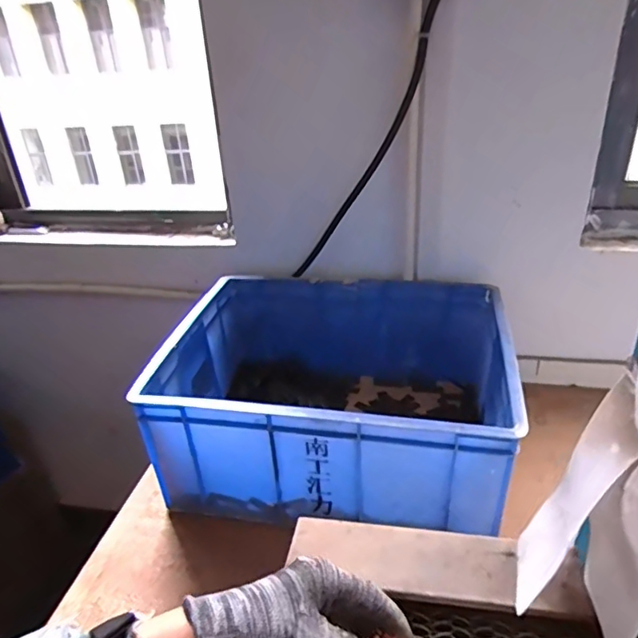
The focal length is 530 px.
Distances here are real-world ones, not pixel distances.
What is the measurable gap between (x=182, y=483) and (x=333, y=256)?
1.618 feet

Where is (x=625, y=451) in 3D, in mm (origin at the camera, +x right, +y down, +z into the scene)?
(210, 91, 361)

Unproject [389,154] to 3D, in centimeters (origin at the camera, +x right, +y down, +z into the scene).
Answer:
(12.3, -28.5, 91.2)

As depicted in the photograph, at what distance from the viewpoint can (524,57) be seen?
0.851 metres

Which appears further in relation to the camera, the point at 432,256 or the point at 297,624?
the point at 432,256

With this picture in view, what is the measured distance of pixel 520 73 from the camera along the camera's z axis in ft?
2.839

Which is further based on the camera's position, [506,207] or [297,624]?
[506,207]

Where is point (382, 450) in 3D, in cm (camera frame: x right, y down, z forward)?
(8.5, 17.5, 70.0)

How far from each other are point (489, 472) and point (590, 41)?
26.88 inches

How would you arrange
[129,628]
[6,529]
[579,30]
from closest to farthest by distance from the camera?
[129,628], [579,30], [6,529]

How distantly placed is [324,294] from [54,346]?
68.0 centimetres

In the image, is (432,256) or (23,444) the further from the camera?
(23,444)

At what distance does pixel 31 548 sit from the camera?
1.485m

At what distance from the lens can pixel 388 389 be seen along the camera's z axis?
109.3 cm

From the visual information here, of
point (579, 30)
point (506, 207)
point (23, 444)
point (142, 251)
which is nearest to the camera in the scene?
point (579, 30)

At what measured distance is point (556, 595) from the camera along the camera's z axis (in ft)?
1.505

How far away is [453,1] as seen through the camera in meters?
0.800

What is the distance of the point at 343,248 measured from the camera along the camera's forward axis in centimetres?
101.5

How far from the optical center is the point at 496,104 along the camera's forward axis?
0.897 meters

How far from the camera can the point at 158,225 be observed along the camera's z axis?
1165 mm

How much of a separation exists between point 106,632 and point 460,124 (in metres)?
0.884

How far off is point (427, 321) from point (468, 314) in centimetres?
7.9

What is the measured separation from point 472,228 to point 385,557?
26.93 inches
